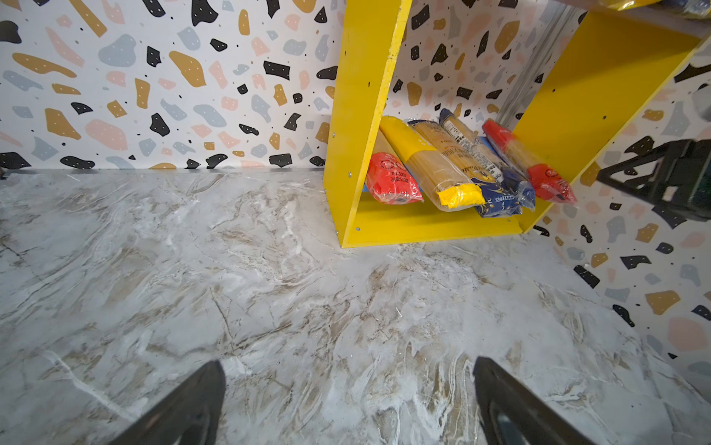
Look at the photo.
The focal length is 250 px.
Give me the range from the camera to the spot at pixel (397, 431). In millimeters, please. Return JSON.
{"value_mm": 317}
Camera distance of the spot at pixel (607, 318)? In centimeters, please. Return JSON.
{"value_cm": 52.0}
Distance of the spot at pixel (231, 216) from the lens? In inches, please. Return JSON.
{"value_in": 19.4}
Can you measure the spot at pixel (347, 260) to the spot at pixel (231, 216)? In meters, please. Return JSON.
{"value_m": 0.244}
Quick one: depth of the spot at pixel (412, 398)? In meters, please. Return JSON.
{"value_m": 0.346}
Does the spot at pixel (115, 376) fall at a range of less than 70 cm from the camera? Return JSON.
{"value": true}
